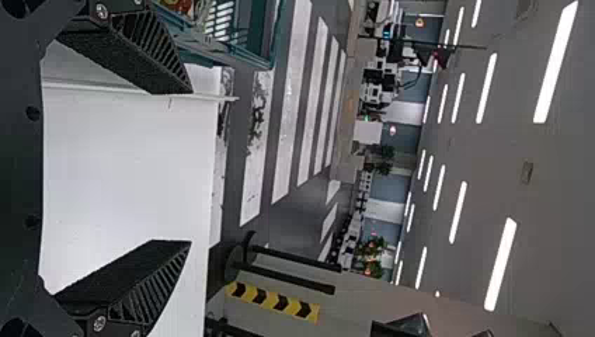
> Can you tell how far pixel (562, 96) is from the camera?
3067 mm.
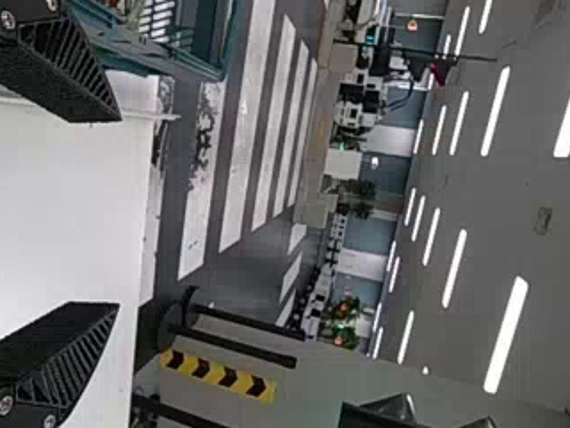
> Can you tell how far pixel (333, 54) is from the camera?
6247 mm.
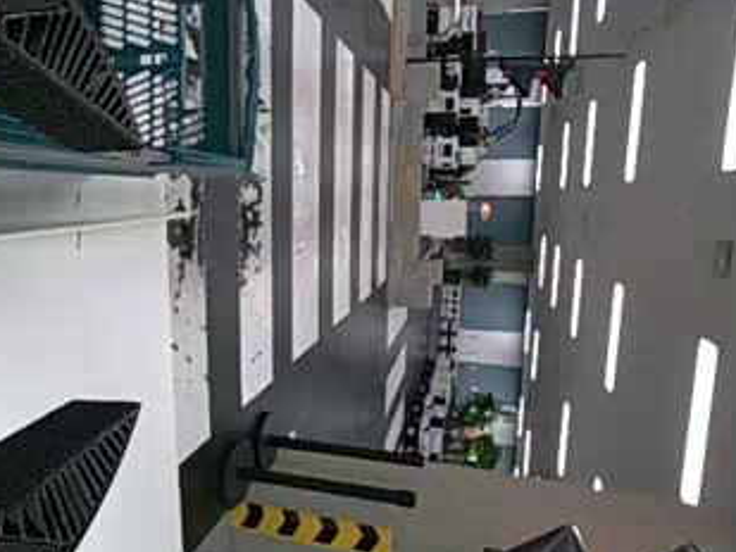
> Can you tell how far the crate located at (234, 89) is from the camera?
412 mm.
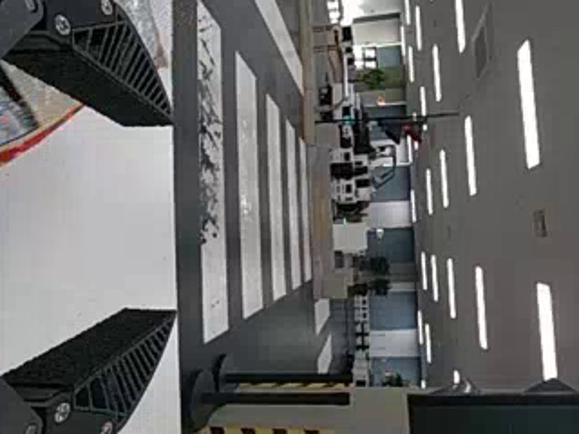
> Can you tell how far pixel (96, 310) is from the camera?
475 mm.
